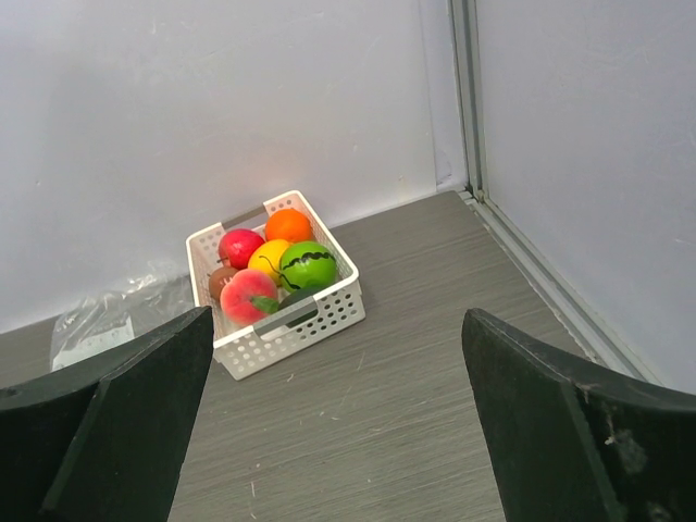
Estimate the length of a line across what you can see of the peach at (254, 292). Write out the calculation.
Actual size ≈ 8.1 cm
Edge pixels: (221, 309), (274, 283)
Size in the image = √((274 − 221)² + (309 − 283)²) = 59 px
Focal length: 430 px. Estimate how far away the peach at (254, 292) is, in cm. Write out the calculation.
Distance = focal length × actual size ÷ size in the image = 430 × 8.1 ÷ 59 = 59.0 cm
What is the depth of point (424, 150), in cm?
75.8
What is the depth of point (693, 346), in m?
0.386
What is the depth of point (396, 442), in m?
0.434
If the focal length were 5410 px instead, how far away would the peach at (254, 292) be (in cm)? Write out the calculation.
Distance = focal length × actual size ÷ size in the image = 5410 × 8.1 ÷ 59 = 742.7 cm
